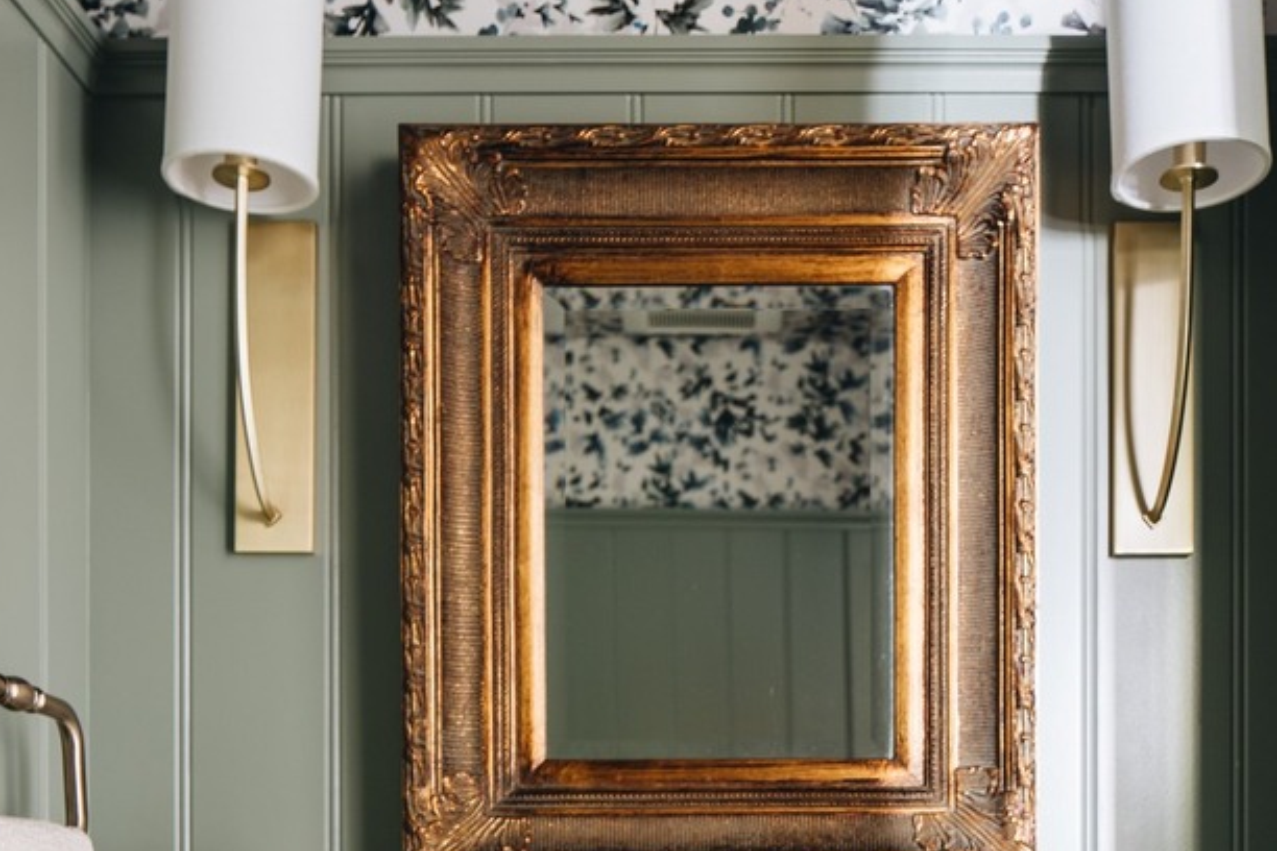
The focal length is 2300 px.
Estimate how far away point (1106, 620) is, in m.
1.86
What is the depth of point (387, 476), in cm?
185.6
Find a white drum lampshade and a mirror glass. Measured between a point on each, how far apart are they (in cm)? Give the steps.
White drum lampshade: at (1186, 65), depth ≈ 167.1 cm
Mirror glass: at (718, 522), depth ≈ 182.0 cm
Gap in the image plane ≈ 46.5 cm
Depth gap = 182.0 − 167.1 = 14.9 cm
Total distance = √(gap in the image plane² + depth gap²) = √(46.5² + 14.9²) = 48.8 cm
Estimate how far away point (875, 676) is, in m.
1.82
